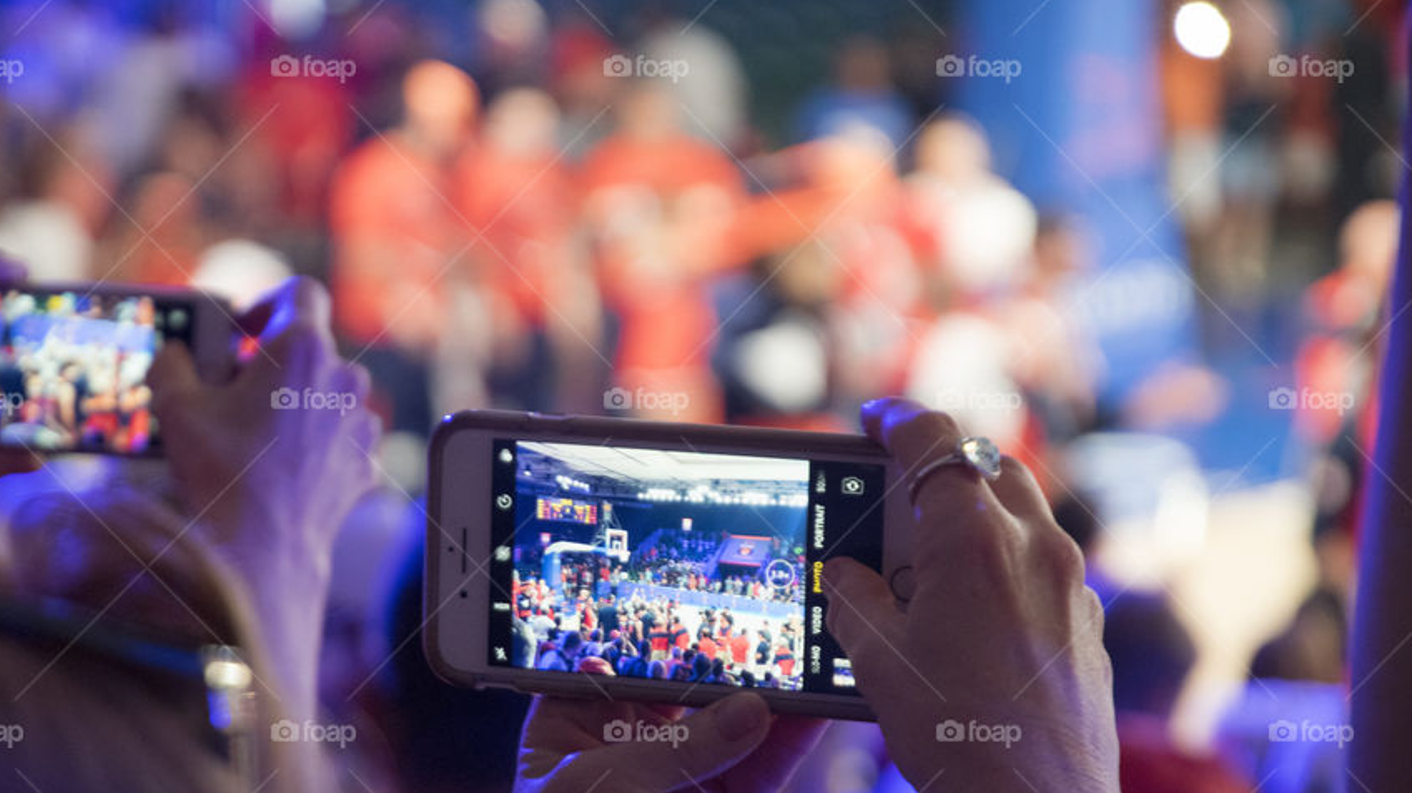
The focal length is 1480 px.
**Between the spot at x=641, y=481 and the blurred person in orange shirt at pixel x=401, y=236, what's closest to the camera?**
the spot at x=641, y=481

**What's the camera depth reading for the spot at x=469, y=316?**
4.47 m

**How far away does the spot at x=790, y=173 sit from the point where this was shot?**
4.57 m

